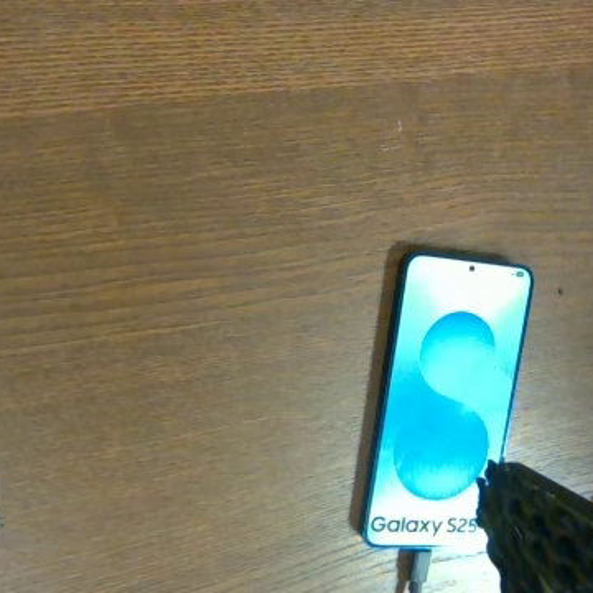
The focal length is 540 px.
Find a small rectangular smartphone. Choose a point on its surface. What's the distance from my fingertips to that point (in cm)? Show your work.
Where the fingertips would meet: at (239, 487), depth ≈ 9.5 cm
Small rectangular smartphone: at (462, 307), depth ≈ 27.9 cm
Forward = object depth - fingertip depth = 27.9 - 9.5 = 18.4 cm
Right of the fingertips ≈ 11.4 cm
Down from the fingertips ≈ -2.9 cm
Total distance = √(forward² + right² + down²) = √(18.4² + 11.4² + (-2.9)²) = 21.8 cm
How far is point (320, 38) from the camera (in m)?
0.258
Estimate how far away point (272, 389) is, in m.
0.272
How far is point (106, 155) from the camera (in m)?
0.244
